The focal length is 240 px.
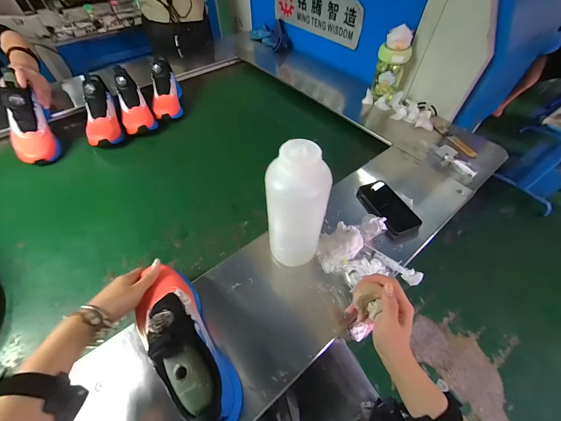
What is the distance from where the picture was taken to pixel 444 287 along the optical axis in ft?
4.258

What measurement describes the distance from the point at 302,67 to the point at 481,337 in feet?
4.706

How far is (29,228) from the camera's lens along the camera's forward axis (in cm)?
57.5

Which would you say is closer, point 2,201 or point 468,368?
point 2,201

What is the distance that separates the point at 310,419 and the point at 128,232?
54.8 centimetres

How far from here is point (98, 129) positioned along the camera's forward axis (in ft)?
2.305

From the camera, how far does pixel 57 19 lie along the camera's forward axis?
111.0 centimetres

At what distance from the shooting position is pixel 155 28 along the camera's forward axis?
108.3 centimetres

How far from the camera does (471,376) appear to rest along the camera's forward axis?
0.982 m

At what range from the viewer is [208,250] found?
528 millimetres

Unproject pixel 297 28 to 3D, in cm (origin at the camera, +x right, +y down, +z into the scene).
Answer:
(7.4, -76.5, 103.0)

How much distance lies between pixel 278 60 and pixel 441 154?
85.8cm

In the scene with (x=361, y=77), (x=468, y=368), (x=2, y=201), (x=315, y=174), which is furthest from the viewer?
(x=468, y=368)

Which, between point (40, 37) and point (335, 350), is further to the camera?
point (40, 37)

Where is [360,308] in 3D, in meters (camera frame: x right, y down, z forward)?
(0.120, 0.148, 0.368)

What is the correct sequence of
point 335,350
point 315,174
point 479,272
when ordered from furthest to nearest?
point 479,272 → point 335,350 → point 315,174

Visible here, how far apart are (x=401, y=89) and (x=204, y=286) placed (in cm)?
86.6

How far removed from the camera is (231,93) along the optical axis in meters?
1.012

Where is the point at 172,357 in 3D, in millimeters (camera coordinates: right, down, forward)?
(-124, 168, 279)

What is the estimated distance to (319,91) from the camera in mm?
1118

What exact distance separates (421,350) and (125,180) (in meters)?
1.288

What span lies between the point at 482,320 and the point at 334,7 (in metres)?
1.545

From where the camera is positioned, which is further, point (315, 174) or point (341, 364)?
point (341, 364)
